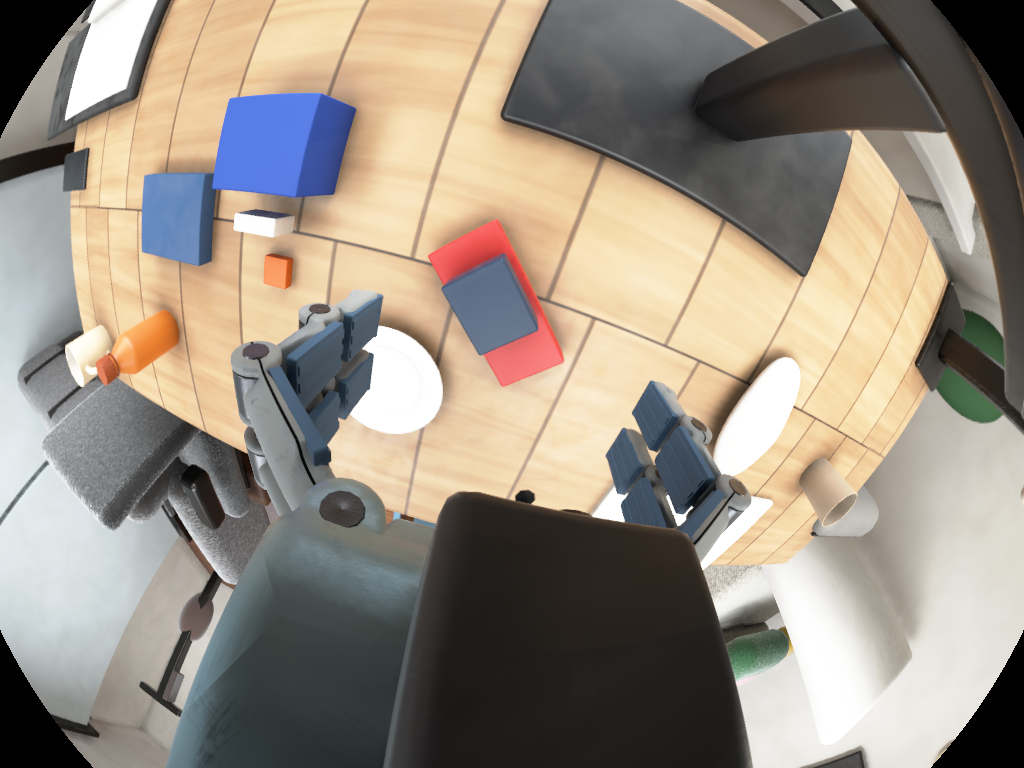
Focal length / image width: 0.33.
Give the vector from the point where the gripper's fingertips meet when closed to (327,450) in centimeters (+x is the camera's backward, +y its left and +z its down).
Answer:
(9.0, 3.4, 1.3)

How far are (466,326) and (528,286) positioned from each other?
0.057 m

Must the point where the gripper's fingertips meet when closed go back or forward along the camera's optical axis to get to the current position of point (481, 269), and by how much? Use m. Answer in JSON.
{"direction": "forward", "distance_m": 0.075}

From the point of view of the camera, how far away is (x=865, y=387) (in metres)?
0.307

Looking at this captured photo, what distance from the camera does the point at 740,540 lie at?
0.470 metres

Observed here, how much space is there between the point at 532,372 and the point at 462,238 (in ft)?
0.411

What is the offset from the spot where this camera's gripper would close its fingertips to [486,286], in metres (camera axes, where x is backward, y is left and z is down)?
(-0.081, 0.015, -0.067)

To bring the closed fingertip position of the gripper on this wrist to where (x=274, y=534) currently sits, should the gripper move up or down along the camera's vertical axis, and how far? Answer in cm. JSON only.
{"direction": "down", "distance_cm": 2.3}

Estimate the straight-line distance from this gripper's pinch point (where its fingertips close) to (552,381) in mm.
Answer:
177

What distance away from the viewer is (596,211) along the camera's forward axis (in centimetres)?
24.3

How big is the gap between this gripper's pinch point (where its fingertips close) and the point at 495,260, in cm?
11.1

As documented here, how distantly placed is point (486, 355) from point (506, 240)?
0.317ft

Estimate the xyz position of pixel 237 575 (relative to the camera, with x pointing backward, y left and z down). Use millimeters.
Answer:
(-1039, 1263, 881)

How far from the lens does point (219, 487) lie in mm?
811

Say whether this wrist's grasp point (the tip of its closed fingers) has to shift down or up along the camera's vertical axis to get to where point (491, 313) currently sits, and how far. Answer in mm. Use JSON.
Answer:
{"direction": "up", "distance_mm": 50}

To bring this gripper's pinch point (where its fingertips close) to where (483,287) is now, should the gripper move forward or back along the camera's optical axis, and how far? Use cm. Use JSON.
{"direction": "forward", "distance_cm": 8.1}

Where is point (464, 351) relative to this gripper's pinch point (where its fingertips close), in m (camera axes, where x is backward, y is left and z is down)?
(-0.159, 0.041, -0.029)

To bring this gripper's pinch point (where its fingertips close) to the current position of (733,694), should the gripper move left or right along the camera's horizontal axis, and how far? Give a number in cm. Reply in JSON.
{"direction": "right", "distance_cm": 2.3}

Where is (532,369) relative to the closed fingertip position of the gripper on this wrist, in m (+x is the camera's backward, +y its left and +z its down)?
(-0.142, -0.020, -0.012)

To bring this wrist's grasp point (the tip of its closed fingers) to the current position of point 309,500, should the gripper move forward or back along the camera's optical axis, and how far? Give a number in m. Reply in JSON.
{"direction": "back", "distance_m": 0.103}
